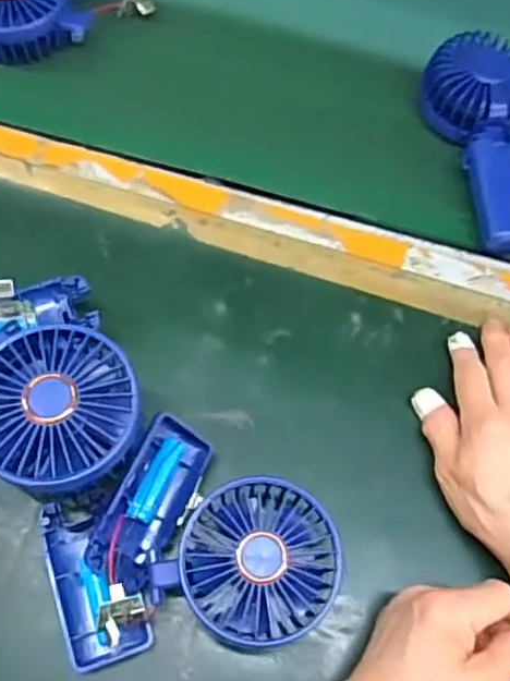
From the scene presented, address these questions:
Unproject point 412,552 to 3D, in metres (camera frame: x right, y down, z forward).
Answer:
(0.094, 0.127, 0.423)

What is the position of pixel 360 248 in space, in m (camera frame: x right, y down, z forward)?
(0.074, -0.065, 0.505)

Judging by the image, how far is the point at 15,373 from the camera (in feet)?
1.227

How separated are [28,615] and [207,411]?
0.156m

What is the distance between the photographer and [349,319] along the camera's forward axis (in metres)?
0.486

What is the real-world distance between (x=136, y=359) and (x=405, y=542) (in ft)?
0.669

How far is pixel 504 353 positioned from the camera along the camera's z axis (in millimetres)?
452

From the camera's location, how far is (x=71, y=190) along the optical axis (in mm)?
517

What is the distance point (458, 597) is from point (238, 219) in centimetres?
28.9

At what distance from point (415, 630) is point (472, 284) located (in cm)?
25.1

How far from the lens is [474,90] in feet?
1.757

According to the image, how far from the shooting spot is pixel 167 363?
1.522 feet

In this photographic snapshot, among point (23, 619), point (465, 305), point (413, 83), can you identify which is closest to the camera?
point (23, 619)

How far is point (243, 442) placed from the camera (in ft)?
1.463

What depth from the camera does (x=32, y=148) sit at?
532 millimetres

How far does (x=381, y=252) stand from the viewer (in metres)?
0.505

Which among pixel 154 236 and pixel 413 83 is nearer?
pixel 154 236

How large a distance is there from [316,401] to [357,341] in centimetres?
5.3

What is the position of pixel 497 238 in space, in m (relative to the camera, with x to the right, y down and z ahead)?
(0.172, -0.073, 0.507)

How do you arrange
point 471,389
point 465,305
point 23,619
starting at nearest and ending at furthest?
point 23,619, point 471,389, point 465,305

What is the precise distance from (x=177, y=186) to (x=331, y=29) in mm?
511

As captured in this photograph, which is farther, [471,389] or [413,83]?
[413,83]

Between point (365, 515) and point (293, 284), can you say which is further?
point (293, 284)
